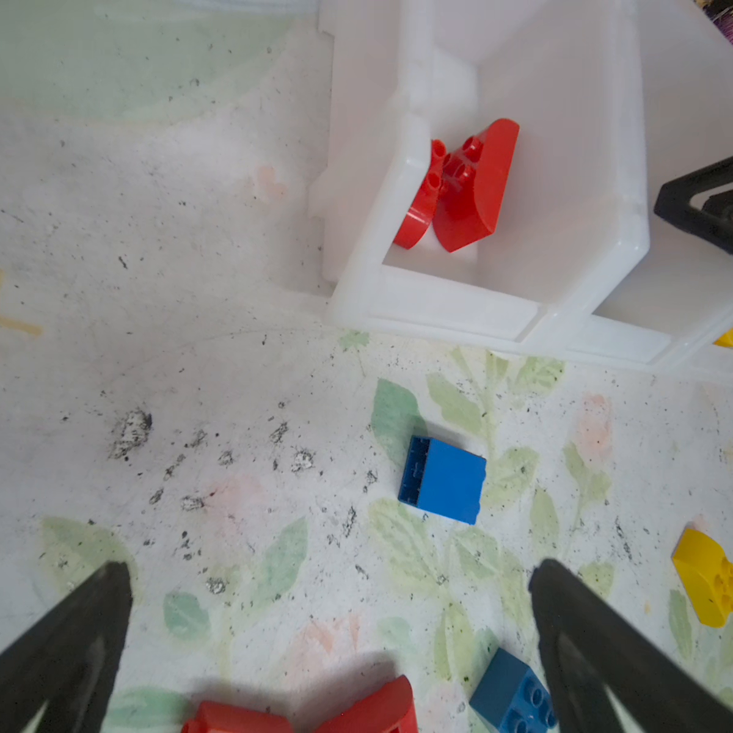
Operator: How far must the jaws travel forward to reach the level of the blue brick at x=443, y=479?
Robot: 8.6 centimetres
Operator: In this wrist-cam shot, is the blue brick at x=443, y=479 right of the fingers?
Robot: yes
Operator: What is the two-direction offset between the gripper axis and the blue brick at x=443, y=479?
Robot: 5.1 centimetres right and 4.8 centimetres down
